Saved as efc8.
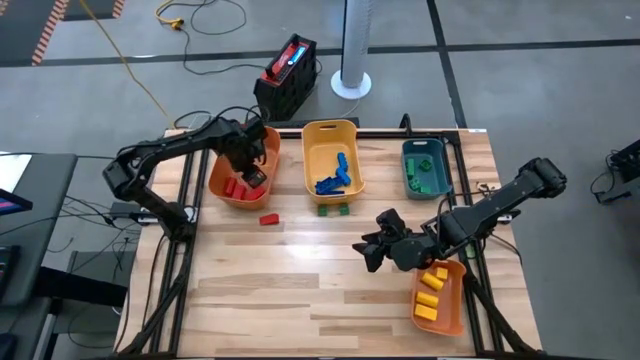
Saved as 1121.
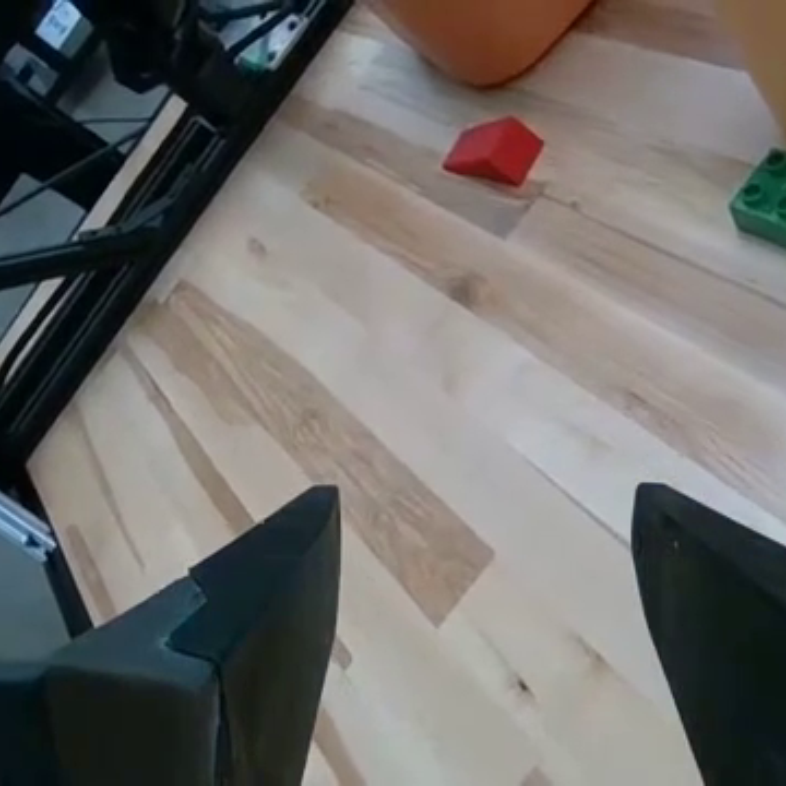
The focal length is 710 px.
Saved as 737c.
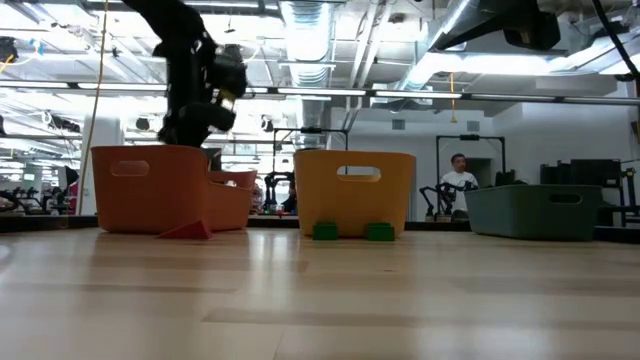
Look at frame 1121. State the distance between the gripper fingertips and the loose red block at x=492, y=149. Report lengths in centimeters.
34.4 cm

